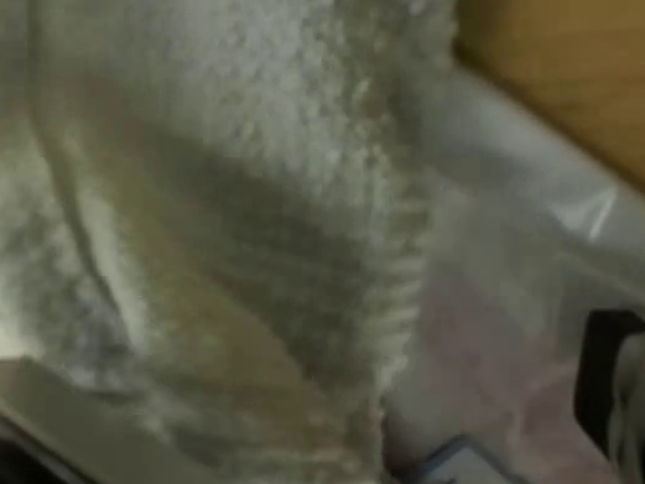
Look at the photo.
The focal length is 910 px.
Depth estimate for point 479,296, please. Maybe 0.191 meters.
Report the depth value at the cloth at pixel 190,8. About 0.148 meters.
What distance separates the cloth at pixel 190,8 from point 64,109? It comes to 0.027 meters.
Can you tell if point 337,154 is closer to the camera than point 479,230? Yes.
